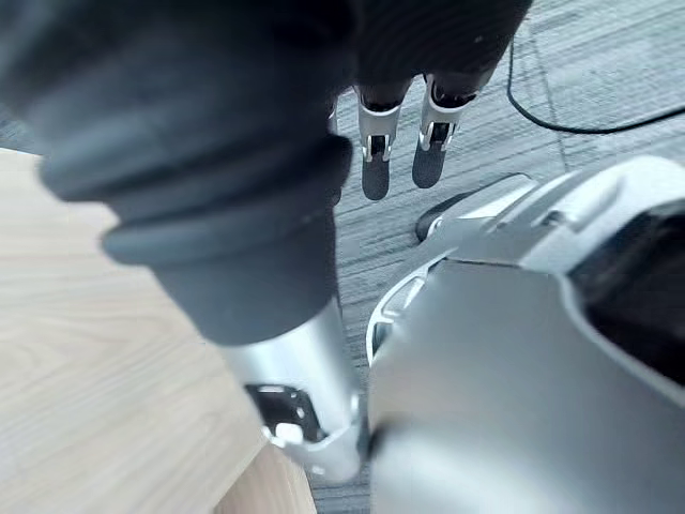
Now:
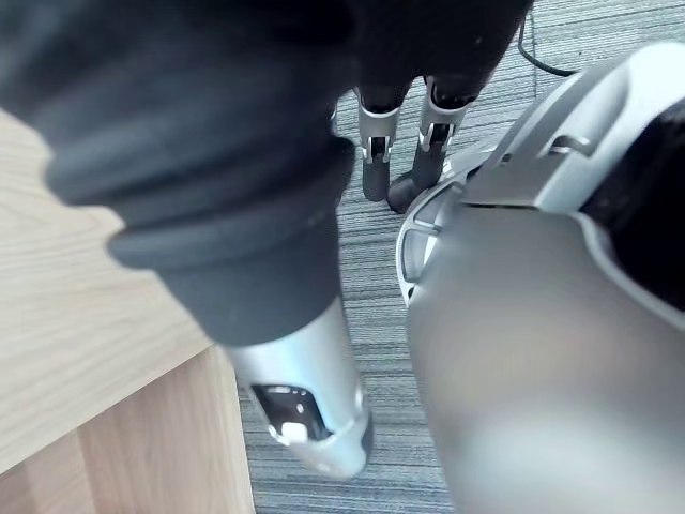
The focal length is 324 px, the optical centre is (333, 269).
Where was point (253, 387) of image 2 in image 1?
on the gripper
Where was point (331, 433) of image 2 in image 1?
on the gripper
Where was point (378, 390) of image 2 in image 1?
hidden
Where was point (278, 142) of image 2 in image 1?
on the gripper
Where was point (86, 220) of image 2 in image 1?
[162, 327]
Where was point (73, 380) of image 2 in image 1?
[174, 488]
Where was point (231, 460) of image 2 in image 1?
out of view
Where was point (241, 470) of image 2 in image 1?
out of view
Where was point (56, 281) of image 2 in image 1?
[147, 393]
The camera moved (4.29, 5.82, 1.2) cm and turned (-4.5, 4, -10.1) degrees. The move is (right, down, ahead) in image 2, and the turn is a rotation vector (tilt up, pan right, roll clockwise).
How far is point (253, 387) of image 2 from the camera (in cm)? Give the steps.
In image 1: it moves with the camera, so can't triangulate
Depth ≈ 6.2 cm
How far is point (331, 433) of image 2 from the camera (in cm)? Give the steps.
In image 1: it moves with the camera, so can't triangulate
Depth ≈ 6.5 cm
